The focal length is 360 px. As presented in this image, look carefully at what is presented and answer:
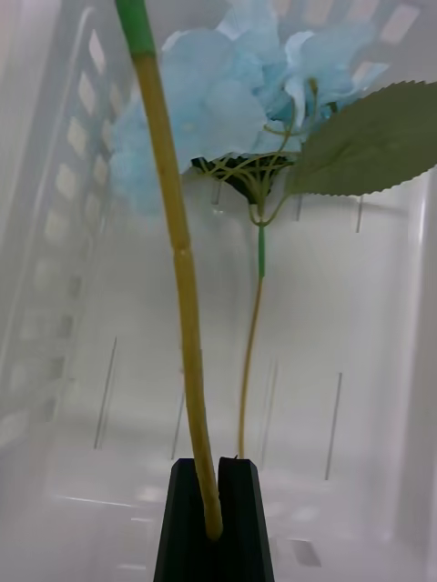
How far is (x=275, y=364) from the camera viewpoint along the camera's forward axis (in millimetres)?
249

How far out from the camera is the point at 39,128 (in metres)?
0.156

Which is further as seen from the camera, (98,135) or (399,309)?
(399,309)

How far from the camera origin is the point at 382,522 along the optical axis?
0.251 meters

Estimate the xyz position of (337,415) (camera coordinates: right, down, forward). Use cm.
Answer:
(8.4, 8.7, 24.8)

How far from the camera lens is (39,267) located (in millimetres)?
175

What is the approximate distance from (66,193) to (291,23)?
177mm

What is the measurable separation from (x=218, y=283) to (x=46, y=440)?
0.479 ft

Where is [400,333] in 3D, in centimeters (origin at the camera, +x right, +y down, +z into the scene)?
(13.4, 3.1, 26.0)

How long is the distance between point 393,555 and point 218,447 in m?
0.143

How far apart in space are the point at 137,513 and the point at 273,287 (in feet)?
0.555

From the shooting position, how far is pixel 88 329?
23.5cm

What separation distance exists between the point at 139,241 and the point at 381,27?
8.08 inches

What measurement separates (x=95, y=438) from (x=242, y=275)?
0.480 ft

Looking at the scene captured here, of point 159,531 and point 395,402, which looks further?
point 395,402

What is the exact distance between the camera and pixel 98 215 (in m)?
0.235

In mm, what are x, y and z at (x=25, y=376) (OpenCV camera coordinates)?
(-97, 43, 180)

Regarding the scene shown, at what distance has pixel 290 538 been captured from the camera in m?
0.223

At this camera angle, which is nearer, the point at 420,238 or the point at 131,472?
the point at 131,472

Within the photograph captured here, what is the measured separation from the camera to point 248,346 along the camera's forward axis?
0.814ft

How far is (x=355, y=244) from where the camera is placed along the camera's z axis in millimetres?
263
